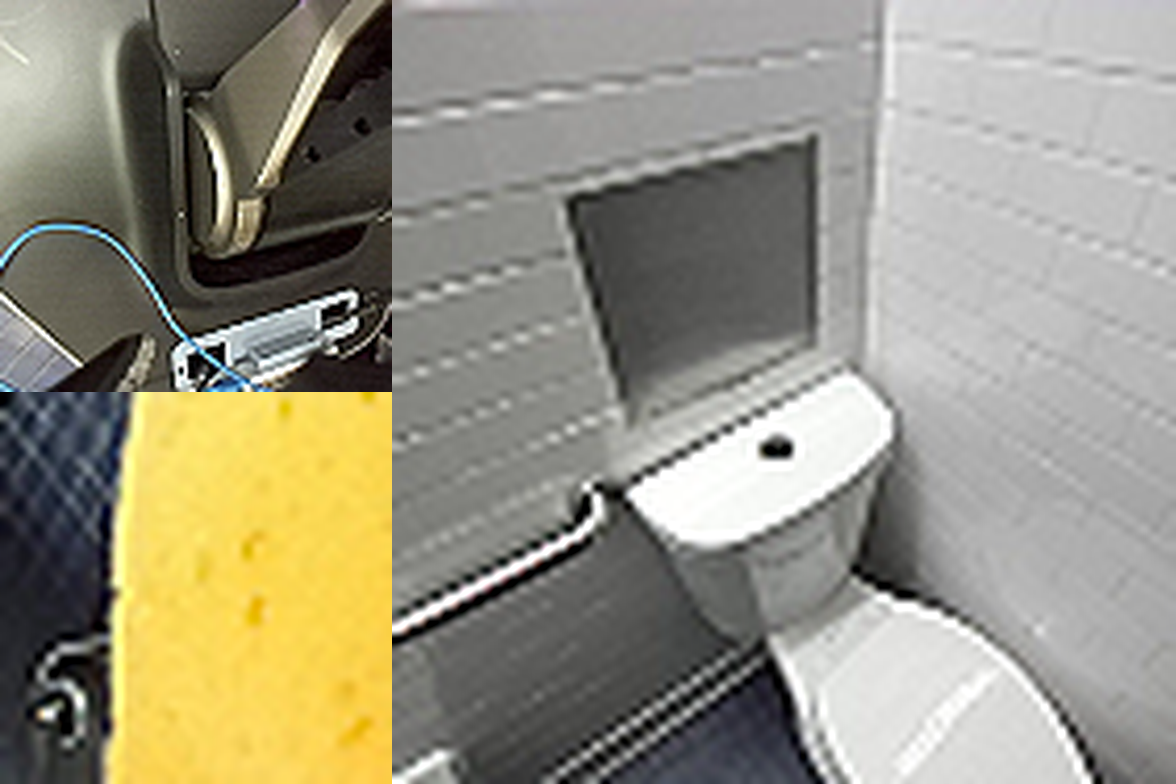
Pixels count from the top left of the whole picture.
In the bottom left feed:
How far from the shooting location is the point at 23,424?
119.0 centimetres

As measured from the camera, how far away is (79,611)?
1.14m

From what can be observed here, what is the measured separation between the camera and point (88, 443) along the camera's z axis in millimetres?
1097

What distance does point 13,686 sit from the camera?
49.12 inches

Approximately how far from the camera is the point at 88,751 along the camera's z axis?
26.85 inches
